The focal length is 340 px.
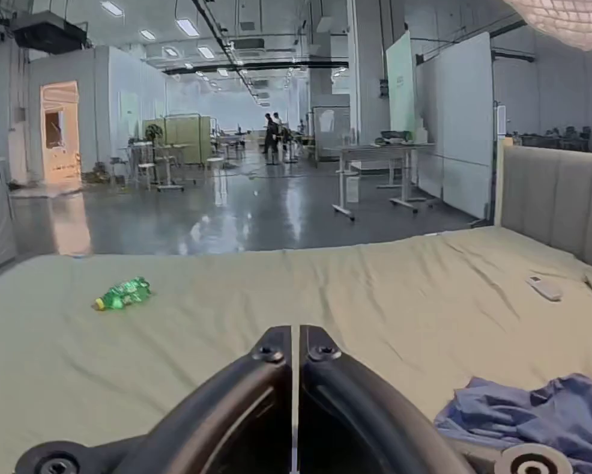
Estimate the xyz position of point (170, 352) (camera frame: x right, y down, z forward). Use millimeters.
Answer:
(-257, 248, 662)

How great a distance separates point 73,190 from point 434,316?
264.72 inches

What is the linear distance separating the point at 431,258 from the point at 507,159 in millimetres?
593

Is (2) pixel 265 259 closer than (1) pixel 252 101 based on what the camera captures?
Yes

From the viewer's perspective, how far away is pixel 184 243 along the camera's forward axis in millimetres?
3014

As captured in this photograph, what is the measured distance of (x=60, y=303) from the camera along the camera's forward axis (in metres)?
0.82

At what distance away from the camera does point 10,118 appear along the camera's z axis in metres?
5.38

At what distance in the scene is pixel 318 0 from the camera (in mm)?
6648

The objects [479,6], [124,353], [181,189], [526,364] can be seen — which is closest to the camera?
[526,364]

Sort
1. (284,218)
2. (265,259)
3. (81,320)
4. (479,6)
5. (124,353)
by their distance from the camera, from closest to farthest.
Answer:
(124,353)
(81,320)
(265,259)
(284,218)
(479,6)

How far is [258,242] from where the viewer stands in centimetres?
300.2

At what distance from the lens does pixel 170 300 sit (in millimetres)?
893

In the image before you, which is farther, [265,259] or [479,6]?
[479,6]

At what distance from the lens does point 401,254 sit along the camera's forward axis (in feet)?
3.83

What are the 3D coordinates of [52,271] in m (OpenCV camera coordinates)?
(-0.875, 0.158, 1.041)

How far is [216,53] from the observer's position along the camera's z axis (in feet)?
23.91

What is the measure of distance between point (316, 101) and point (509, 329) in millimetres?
7495

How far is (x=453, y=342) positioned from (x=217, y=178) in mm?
6164

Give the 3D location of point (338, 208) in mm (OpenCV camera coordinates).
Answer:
(457, -299, 3661)

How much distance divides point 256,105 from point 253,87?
447 mm

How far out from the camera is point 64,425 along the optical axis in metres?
0.43

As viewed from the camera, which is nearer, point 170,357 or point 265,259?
point 170,357

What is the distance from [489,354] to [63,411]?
788 mm
